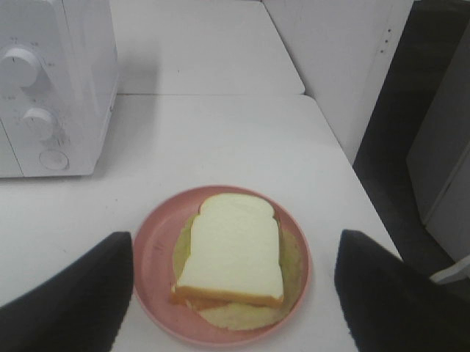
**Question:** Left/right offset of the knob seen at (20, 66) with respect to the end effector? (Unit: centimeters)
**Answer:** 22.1 centimeters to the left

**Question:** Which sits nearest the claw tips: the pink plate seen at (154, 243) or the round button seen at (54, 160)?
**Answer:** the pink plate

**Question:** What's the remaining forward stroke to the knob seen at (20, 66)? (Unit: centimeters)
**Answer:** around 30.6 centimeters

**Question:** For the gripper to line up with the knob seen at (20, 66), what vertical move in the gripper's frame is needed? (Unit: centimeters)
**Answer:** 2.8 centimeters up

